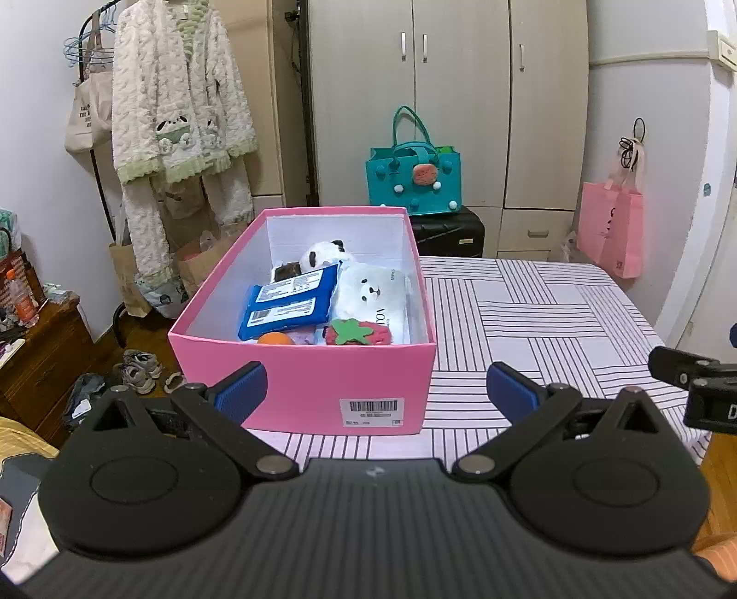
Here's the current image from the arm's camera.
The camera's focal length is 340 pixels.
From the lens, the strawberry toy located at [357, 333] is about twelve inches away.
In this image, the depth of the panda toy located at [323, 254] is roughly seventeen inches.
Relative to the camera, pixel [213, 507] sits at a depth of two inches.
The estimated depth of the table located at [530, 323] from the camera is seventeen inches.
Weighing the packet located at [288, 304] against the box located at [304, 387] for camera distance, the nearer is the box.
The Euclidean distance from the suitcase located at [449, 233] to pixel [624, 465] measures forty-two inches.
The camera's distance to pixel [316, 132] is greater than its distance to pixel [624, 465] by forty-two inches.
